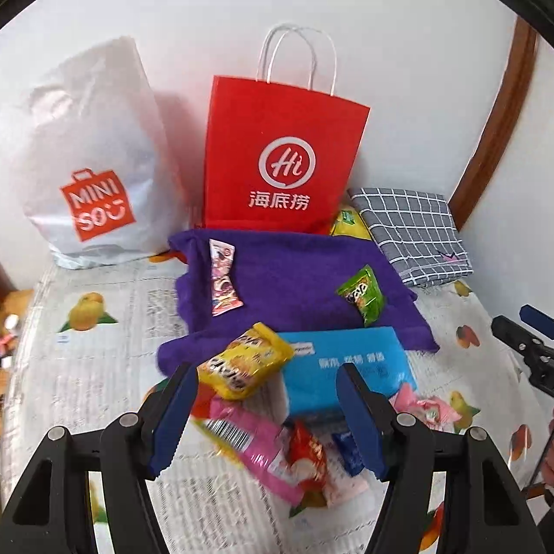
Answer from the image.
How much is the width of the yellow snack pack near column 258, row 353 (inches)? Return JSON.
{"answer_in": 1.8}

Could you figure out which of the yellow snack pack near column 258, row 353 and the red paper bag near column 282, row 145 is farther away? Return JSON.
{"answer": "red paper bag"}

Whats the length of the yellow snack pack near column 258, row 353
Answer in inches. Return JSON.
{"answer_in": 3.1}

